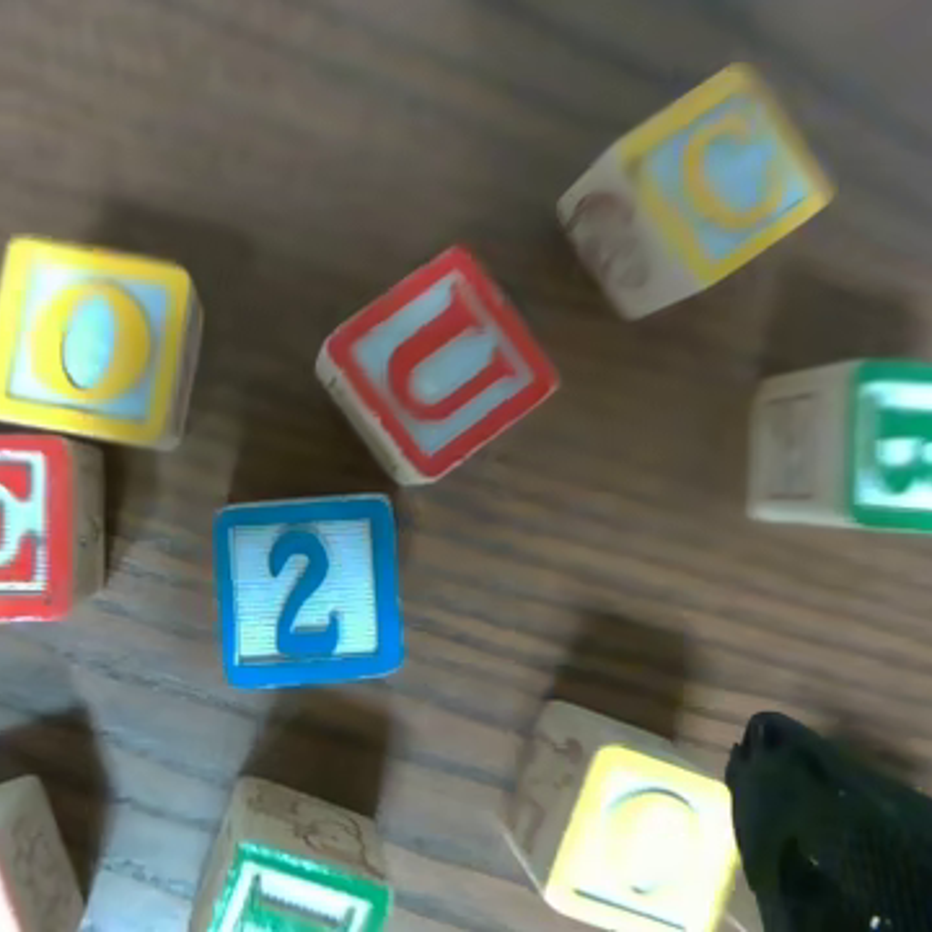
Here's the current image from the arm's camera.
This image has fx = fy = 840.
Trimming a strip off just one side edge, which side, right or left, would you crop to cut out the yellow cube at 648,834 but keep the green cube at 301,891?
a) left
b) right
b) right
If you nudge a selection box from the yellow cube at 648,834 to the green cube at 301,891 on this image using arrow keys, do you press right or left?
a) right
b) left
b) left
